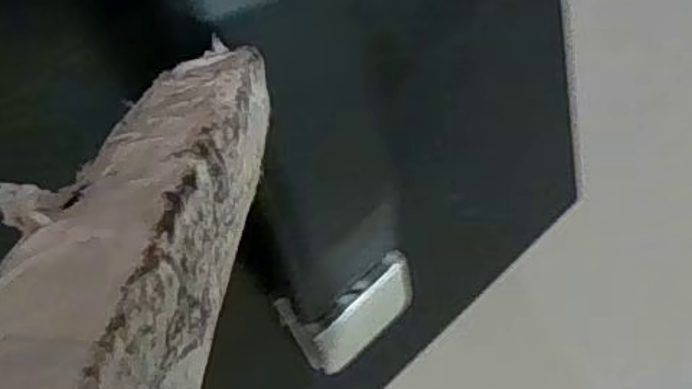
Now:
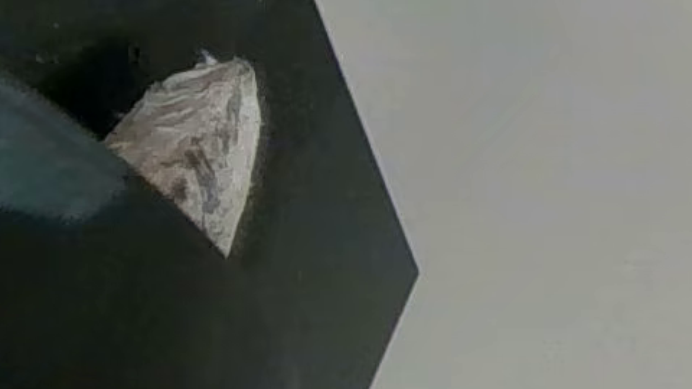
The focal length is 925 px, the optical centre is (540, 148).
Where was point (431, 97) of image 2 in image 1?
[626, 44]
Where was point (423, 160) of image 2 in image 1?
[610, 96]
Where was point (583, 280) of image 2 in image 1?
out of view
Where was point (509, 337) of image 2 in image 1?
[659, 256]
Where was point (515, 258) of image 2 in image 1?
[676, 186]
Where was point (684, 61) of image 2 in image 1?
out of view
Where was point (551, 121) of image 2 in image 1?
out of view
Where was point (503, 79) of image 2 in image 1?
[690, 35]
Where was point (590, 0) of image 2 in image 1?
out of view
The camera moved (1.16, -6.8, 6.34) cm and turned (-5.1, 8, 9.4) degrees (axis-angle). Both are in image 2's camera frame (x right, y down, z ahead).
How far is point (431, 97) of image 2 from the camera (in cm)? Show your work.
In image 1: (626, 44)
Lens distortion: small
Without the rotation = (626, 44) rotated by (5.1, -8, -9.4) degrees = (472, -42)
Parallax in y = -42 - 97 = -139 px
Pixels from centre = -42 - 148 = -190 px
Depth = (focal length * move down - pixels from centre * move ahead) / parallax = (925 * (-6.8) - (-190) * 6.34) / (-139) = (-6290 - (-1204.6)) / (-139) = -5085.4 / (-139) = 36.6 cm
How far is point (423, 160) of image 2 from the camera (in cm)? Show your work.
In image 1: (610, 96)
Lens distortion: small
Without the rotation = (610, 96) rotated by (5.1, -8, -9.4) degrees = (465, 13)
Parallax in y = 13 - 160 = -147 px
Pixels from centre = 13 - 148 = -135 px
Depth = (focal length * move down - pixels from centre * move ahead) / parallax = (925 * (-6.8) - (-135) * 6.34) / (-147) = (-6290 - (-855.9)) / (-147) = -5434.1 / (-147) = 37.0 cm
